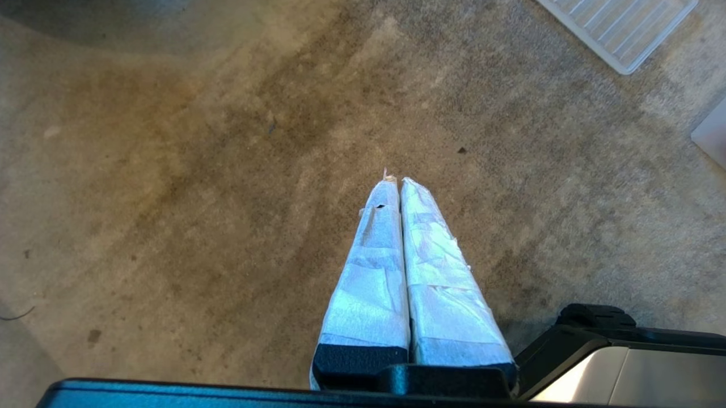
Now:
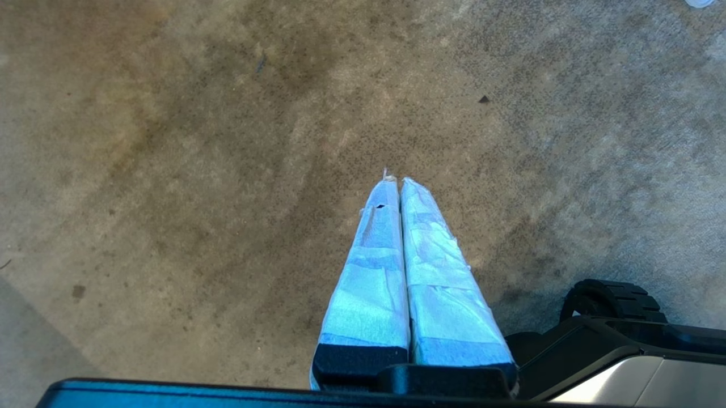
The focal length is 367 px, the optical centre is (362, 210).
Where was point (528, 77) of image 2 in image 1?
[498, 131]
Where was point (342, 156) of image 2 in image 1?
[342, 202]
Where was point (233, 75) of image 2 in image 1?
[248, 137]
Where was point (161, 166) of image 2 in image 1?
[181, 215]
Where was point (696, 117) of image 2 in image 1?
[643, 159]
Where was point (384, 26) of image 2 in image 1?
[375, 95]
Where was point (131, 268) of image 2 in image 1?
[147, 311]
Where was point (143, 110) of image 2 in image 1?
[169, 168]
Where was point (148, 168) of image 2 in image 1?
[170, 217]
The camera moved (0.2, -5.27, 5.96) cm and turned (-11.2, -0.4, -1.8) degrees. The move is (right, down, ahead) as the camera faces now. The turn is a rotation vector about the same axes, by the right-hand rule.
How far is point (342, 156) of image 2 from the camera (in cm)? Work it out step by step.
In image 1: (342, 202)
Lens distortion: small
With the camera's turn undone = (342, 202) rotated by (11.2, 0.4, 1.8) degrees = (346, 128)
Parallax in y = 128 - 156 = -28 px
Pixels from centre = 128 - 210 = -82 px
Depth = (focal length × move down - pixels from centre × move ahead) / parallax = (367 × (-5.27) - (-82) × 5.96) / (-28) = (-1934.09 - (-488.72)) / (-28) = -1445.37 / (-28) = 51.6 cm
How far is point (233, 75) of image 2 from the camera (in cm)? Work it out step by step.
In image 1: (248, 137)
Lens distortion: small
With the camera's turn undone = (248, 137) rotated by (11.2, 0.4, 1.8) degrees = (247, 55)
Parallax in y = 55 - 75 = -20 px
Pixels from centre = 55 - 210 = -155 px
Depth = (focal length × move down - pixels from centre × move ahead) / parallax = (367 × (-5.27) - (-155) × 5.96) / (-20) = (-1934.09 - (-923.8)) / (-20) = -1010.29 / (-20) = 50.5 cm
